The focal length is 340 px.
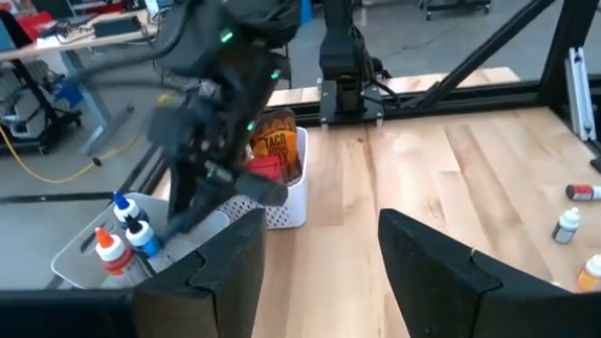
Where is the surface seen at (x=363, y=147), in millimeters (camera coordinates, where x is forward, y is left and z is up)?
(619, -114, 40)

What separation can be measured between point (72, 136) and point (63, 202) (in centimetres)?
91.3

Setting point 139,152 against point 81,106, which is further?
point 81,106

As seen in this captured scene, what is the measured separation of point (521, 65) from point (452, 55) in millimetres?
508

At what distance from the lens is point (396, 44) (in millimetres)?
3145

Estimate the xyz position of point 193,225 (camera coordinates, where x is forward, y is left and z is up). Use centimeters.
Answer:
(36.4, 11.6, -6.1)

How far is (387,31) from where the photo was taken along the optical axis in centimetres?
342.1

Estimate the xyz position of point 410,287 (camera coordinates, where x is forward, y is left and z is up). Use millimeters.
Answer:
(85, -27, -29)

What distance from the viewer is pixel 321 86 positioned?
30.29 inches

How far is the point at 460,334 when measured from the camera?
65 mm

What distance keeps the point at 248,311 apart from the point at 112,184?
236.0 cm

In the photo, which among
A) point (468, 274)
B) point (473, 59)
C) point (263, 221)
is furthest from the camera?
point (473, 59)

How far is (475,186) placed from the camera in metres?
0.503

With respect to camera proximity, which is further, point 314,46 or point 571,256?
point 314,46

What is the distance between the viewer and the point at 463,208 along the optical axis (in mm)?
475

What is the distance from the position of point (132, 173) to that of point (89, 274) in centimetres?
196.0

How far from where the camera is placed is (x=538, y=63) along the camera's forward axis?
246.5cm

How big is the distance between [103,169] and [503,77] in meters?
2.376

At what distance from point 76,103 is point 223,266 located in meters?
3.615

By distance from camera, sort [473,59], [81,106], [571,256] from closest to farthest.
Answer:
[571,256] < [473,59] < [81,106]

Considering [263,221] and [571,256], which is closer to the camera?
[263,221]

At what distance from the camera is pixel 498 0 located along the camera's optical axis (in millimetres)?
3661

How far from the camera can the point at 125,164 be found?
7.509 feet
